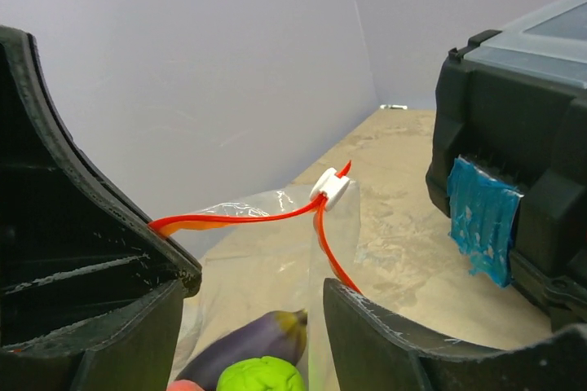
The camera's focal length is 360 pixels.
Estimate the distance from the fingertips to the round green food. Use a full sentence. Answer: Measured from the fingertips, the round green food is 13.4 cm away.
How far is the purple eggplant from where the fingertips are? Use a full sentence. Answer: Measured from the fingertips, the purple eggplant is 15.7 cm away.
